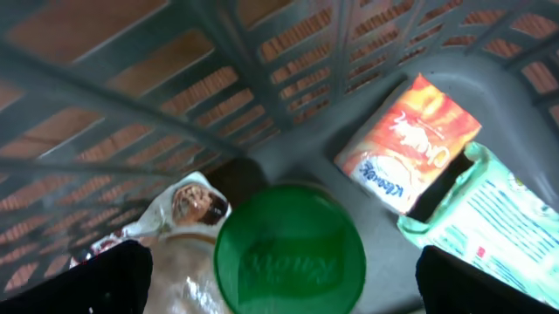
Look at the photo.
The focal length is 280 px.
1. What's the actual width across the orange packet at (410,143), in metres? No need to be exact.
0.07
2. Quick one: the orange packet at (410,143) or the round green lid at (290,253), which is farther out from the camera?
orange packet
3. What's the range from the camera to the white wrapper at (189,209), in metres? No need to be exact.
0.19
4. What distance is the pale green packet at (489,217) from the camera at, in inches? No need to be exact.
6
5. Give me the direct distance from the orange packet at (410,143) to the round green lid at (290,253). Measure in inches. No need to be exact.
4
